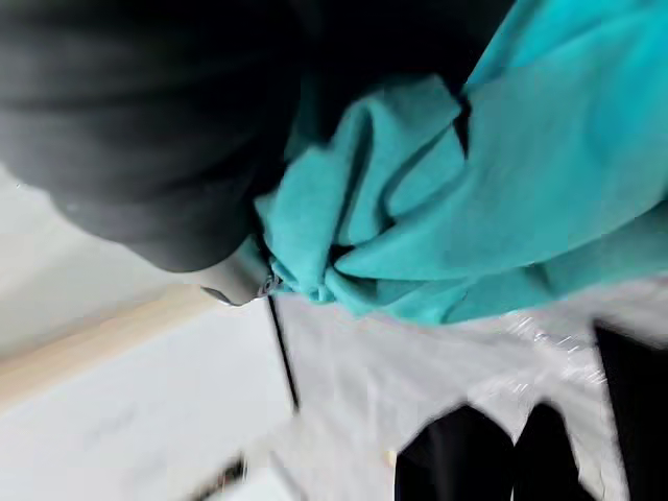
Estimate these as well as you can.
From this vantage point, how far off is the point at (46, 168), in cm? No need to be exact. 7 centimeters.
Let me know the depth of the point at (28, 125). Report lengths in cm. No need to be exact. 7 centimeters.
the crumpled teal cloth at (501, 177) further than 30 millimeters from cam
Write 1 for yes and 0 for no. 1
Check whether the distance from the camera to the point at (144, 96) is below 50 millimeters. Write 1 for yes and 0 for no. 0
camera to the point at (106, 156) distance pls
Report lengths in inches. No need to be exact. 3 inches.
